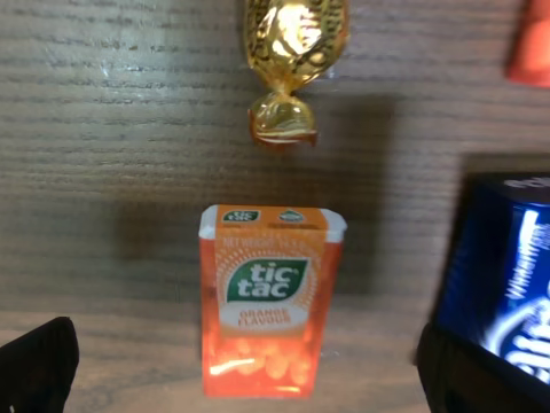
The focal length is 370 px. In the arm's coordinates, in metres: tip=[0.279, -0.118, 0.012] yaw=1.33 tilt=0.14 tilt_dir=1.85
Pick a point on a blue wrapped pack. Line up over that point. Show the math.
Blue wrapped pack: at (539, 291)
Spot straight below the gripper: (238, 319)
Gap right in the image ≈ 0.076 m
Gap up in the image ≈ 0.014 m
Image right, in the arm's axes = (cos(yaw), sin(yaw)) = (cos(1.33), sin(1.33)) = (0.238, 0.971)
Image up, in the arm's axes = (-sin(yaw), cos(yaw)) = (-0.971, 0.238)
Move = gap right × image right + gap up × image up = 0.076 × (0.238, 0.971) + 0.014 × (-0.971, 0.238) = (0.004, 0.077) m
New position = tip + move = (0.279, -0.118) + (0.004, 0.077) = (0.283, -0.041) m
Length of the move = √(0.004² + 0.077²) = 0.077 m
Lined up before moving (within 0.02 m)? 0.077 ≥ 0.02, so no
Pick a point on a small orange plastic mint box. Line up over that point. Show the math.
Small orange plastic mint box: at (270, 301)
Spot straight below the gripper: (238, 319)
Gap right in the image ≈ 0.009 m
Gap up in the image ≈ 0.007 m
Image right, in the arm's axes = (cos(yaw), sin(yaw)) = (cos(1.33), sin(1.33)) = (0.238, 0.971)
Image up, in the arm's axes = (-sin(yaw), cos(yaw)) = (-0.971, 0.238)
Move = gap right × image right + gap up × image up = 0.009 × (0.238, 0.971) + 0.007 × (-0.971, 0.238) = (-0.005, 0.010) m
New position = tip + move = (0.279, -0.118) + (-0.005, 0.010) = (0.274, -0.108) m
Length of the move = √((-0.005)² + 0.010²) = 0.011 m
Lined up before moving (within 0.02 m)? 0.011 < 0.02, so yes
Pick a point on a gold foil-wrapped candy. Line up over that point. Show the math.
Gold foil-wrapped candy: at (290, 52)
Spot straight below the gripper: (238, 319)
Gap right in the image ≈ 0.011 m
Gap up in the image ≈ 0.071 m
Image right, in the arm's axes = (cos(yaw), sin(yaw)) = (cos(1.33), sin(1.33)) = (0.238, 0.971)
Image up, in the arm's axes = (-sin(yaw), cos(yaw)) = (-0.971, 0.238)
Move = gap right × image right + gap up × image up = 0.011 × (0.238, 0.971) + 0.071 × (-0.971, 0.238) = (-0.066, 0.028) m
New position = tip + move = (0.279, -0.118) + (-0.066, 0.028) = (0.213, -0.090) m
Length of the move = √((-0.066)² + 0.028²) = 0.072 m
Lined up before moving (within 0.02 m)? 0.072 ≥ 0.02, so no
